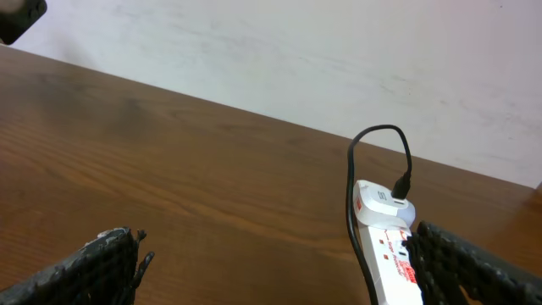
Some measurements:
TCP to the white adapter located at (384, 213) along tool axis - 20 centimeters
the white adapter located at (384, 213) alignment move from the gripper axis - Right 14 centimeters, down 13 centimeters
